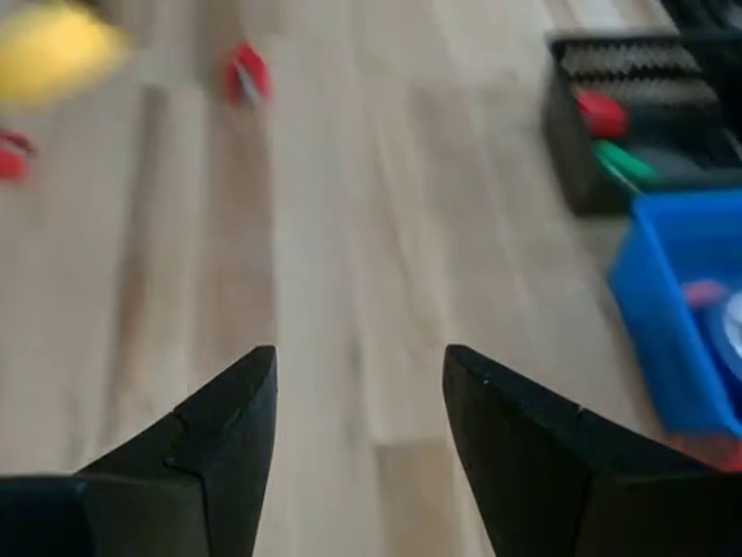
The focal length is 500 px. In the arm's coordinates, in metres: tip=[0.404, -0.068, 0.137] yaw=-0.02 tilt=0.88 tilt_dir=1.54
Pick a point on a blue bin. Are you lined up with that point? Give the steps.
Blue bin: at (718, 237)
Where the gripper would land, going straight down: (341, 474)
Offset right in the picture ≈ 0.203 m
Offset up in the picture ≈ 0.113 m
Picture right, in the arm's axes = (cos(yaw), sin(yaw)) = (cos(-0.02), sin(-0.02)) = (1.000, -0.020)
Picture up, in the arm's axes = (-sin(yaw), cos(yaw)) = (0.020, 1.000)
Move = offset right × picture right + offset up × picture up = 0.203 × (1.000, -0.020) + 0.113 × (0.020, 1.000) = (0.205, 0.109) m
Goal = tip + move = (0.404, -0.068) + (0.205, 0.109) = (0.609, 0.041) m
Distance to move = √(0.205² + 0.109²) = 0.232 m
Lined up (within 0.02 m)? 0.232 ≥ 0.02, so no
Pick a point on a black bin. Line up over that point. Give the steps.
Black bin: at (707, 87)
Where the gripper would land, going straight down: (341, 474)
Offset right in the picture ≈ 0.247 m
Offset up in the picture ≈ 0.236 m
Picture right, in the arm's axes = (cos(yaw), sin(yaw)) = (cos(-0.02), sin(-0.02)) = (1.000, -0.020)
Picture up, in the arm's axes = (-sin(yaw), cos(yaw)) = (0.020, 1.000)
Move = offset right × picture right + offset up × picture up = 0.247 × (1.000, -0.020) + 0.236 × (0.020, 1.000) = (0.252, 0.231) m
Goal = tip + move = (0.404, -0.068) + (0.252, 0.231) = (0.656, 0.163) m
Distance to move = √(0.252² + 0.231²) = 0.342 m
Lined up already (within 0.02 m)? 0.342 ≥ 0.02, so no
